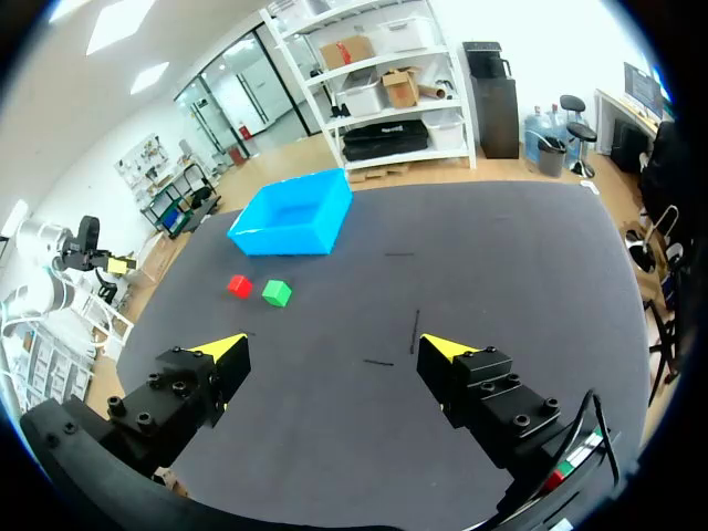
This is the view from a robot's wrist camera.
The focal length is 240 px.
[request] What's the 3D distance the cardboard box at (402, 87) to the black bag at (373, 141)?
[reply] 58.2 centimeters
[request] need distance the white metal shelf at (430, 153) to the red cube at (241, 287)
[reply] 170.4 centimeters
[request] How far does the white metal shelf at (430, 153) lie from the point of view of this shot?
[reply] 158.7 centimeters
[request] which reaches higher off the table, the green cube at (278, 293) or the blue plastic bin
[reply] the blue plastic bin
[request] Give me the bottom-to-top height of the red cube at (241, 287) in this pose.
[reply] 2.7 centimeters
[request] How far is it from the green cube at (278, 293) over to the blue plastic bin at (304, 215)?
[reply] 22.3 centimeters
